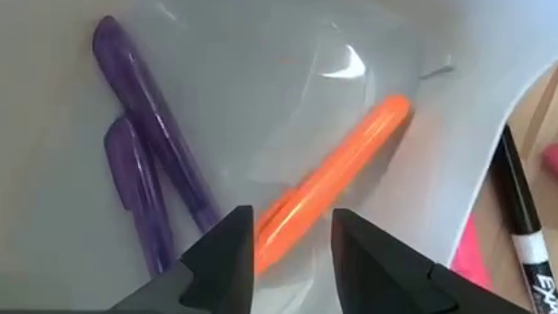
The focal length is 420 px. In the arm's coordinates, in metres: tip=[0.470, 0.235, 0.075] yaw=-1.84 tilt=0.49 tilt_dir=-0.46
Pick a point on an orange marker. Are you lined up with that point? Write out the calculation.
Orange marker: pixel (331, 184)
Going straight down, the gripper lands at: (279, 225)
Gap right in the picture ≈ 0.020 m
Gap up in the picture ≈ 0.015 m
Picture right, in the arm's axes = (cos(yaw), sin(yaw)) = (cos(-1.84), sin(-1.84)) = (-0.266, -0.964)
Picture up, in the arm's axes = (-sin(yaw), cos(yaw)) = (0.964, -0.266)
Move = gap right · picture right + gap up · picture up = 0.020 · (-0.266, -0.964) + 0.015 · (0.964, -0.266) = (0.009, -0.023) m
Target = tip + move = (0.470, 0.235) + (0.009, -0.023) = (0.479, 0.212) m
Distance to move = √(0.009² + (-0.023)²) = 0.025 m
Lined up (within 0.02 m)? 0.025 ≥ 0.02, so no
